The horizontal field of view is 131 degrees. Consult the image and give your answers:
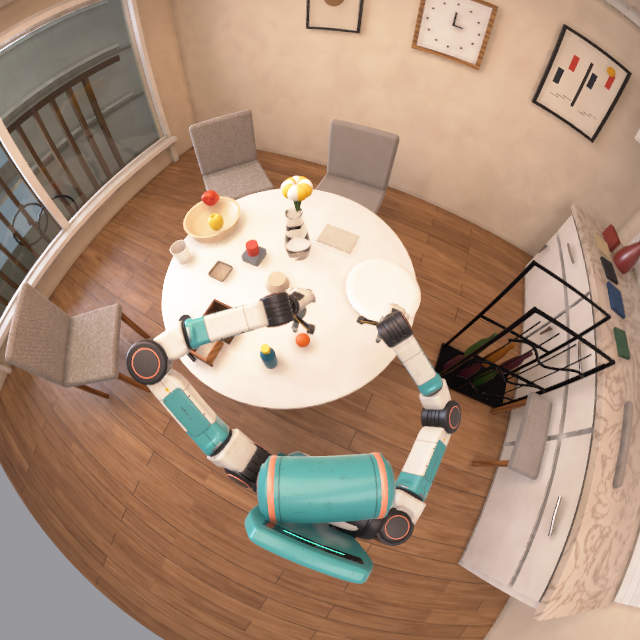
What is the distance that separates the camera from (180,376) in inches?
22.62

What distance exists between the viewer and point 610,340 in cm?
96.6

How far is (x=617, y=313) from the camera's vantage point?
104.1cm

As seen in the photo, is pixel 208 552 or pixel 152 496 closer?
pixel 208 552

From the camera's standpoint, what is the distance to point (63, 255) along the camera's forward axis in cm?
197.1

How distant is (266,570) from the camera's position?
1215 millimetres

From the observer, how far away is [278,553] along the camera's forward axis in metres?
0.32

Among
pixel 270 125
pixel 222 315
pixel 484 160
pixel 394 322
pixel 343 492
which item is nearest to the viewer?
pixel 343 492

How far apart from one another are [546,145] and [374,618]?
145.37 inches

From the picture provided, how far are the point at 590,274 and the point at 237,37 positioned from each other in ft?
11.62

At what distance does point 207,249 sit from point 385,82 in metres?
2.01

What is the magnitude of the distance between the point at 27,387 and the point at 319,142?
3828 mm

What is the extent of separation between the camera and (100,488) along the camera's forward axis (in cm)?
131.7

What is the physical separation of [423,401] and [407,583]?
1565 mm

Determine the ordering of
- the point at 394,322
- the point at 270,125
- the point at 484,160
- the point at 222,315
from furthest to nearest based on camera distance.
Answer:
1. the point at 270,125
2. the point at 484,160
3. the point at 394,322
4. the point at 222,315

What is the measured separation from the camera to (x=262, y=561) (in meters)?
1.24

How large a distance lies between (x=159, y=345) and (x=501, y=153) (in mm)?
2683

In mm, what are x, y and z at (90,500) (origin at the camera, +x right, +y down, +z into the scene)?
(-1686, 1326, 1258)

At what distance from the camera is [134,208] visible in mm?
2458

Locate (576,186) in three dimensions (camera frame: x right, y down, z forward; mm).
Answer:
(2237, -1164, 1512)

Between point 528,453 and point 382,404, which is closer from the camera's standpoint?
point 528,453

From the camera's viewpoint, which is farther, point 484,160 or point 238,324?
point 484,160

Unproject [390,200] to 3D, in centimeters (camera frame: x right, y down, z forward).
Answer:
(70.0, -118.6, 255.4)
